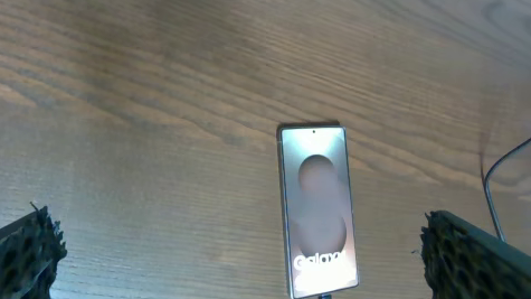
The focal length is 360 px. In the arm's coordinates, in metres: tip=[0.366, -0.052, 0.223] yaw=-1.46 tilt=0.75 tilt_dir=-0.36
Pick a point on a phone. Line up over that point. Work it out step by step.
Phone: pixel (321, 258)
Where the gripper would land: (124, 196)
Offset right in the picture ≈ 0.187 m
Offset up in the picture ≈ -0.060 m
Picture right, in the arm's axes = (cos(yaw), sin(yaw)) = (cos(-1.46), sin(-1.46)) = (0.111, -0.994)
Picture up, in the arm's axes = (-sin(yaw), cos(yaw)) = (0.994, 0.111)
Move = offset right × picture right + offset up × picture up = 0.187 × (0.111, -0.994) + (-0.060) × (0.994, 0.111) = (-0.039, -0.193) m
New position = tip + move = (0.366, -0.052) + (-0.039, -0.193) = (0.327, -0.245) m
Length of the move = √((-0.039)² + (-0.193)²) = 0.197 m
Already lined up (within 0.02 m)? 0.197 ≥ 0.02, so no
